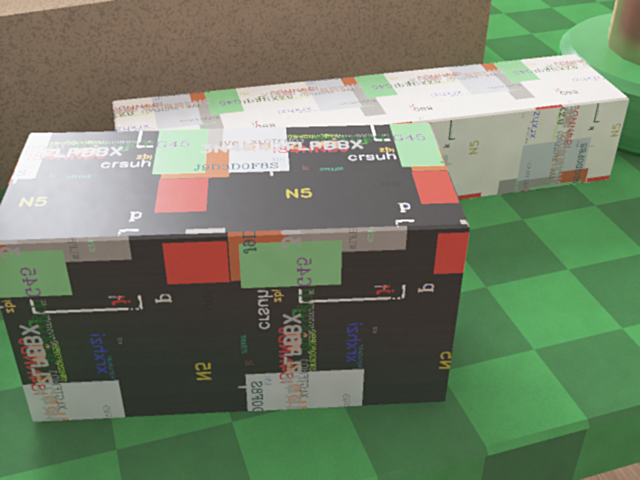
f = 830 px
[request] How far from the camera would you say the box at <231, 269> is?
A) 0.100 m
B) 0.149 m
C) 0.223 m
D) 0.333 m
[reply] C
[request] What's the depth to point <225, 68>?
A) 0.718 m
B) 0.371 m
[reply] B
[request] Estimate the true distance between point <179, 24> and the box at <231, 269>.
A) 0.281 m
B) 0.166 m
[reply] B
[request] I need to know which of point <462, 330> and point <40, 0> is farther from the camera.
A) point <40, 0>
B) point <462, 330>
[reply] A
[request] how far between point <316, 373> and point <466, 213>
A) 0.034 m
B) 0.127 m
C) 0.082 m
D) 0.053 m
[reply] B
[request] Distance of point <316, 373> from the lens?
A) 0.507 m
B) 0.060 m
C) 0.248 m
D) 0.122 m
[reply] C
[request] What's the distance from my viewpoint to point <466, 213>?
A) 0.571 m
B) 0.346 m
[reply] B
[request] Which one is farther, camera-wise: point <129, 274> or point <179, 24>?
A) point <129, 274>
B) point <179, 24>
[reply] B
